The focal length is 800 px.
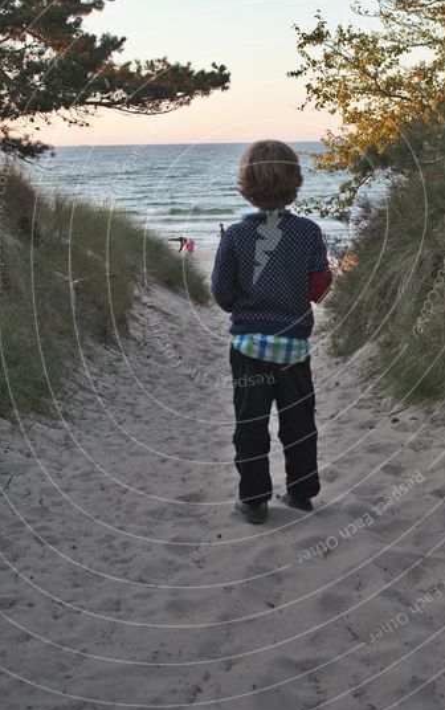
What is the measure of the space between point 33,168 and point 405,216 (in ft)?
19.1

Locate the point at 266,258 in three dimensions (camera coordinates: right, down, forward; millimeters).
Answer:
(253, -547, 4497)

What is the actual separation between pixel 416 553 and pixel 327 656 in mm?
905

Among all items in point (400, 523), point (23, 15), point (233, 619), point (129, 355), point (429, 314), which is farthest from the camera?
point (23, 15)

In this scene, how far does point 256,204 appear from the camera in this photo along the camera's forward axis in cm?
461

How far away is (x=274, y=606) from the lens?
12.0 feet

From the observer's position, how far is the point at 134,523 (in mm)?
4785

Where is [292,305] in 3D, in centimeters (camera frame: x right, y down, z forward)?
(39, -28, 450)

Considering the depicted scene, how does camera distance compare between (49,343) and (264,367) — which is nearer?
(264,367)

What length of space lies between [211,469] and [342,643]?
2526 mm

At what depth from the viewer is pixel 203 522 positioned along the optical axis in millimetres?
4766

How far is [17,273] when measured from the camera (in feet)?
24.6

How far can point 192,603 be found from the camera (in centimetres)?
378

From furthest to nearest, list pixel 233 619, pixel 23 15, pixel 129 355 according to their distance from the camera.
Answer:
1. pixel 23 15
2. pixel 129 355
3. pixel 233 619

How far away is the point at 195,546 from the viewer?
4423 mm

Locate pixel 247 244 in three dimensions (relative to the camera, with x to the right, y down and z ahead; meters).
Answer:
(0.14, -0.63, 4.50)

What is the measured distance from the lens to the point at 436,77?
10699 mm

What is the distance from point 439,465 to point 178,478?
1.77 metres

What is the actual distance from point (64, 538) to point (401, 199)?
19.2ft

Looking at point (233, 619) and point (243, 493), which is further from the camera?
point (243, 493)

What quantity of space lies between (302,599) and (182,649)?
1.94ft

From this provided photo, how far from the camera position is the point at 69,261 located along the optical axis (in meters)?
9.07

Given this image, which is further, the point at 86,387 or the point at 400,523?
the point at 86,387
